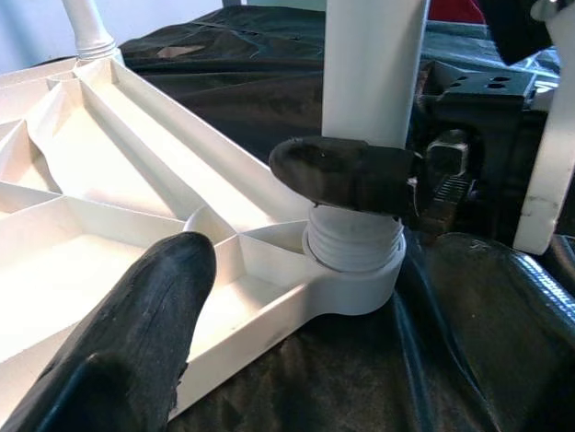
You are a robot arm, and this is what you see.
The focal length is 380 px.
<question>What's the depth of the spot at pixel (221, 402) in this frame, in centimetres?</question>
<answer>Estimated at 16.7 centimetres.</answer>
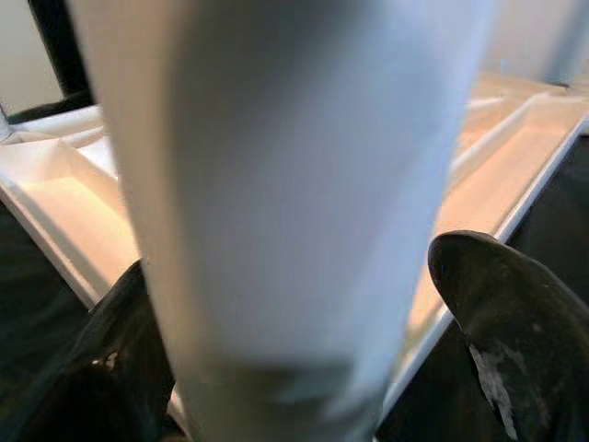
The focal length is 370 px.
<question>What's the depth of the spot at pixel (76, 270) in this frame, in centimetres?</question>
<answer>Estimated at 17.4 centimetres.</answer>
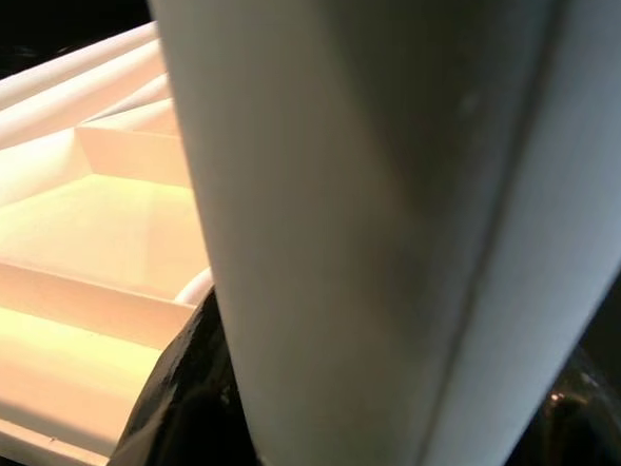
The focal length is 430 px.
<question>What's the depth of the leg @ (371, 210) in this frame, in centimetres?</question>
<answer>Estimated at 4.6 centimetres.</answer>
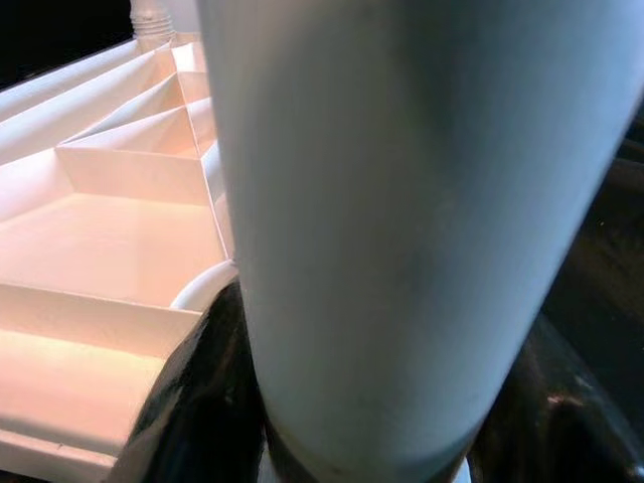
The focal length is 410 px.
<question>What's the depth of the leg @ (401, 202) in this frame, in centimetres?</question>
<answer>Estimated at 4.6 centimetres.</answer>
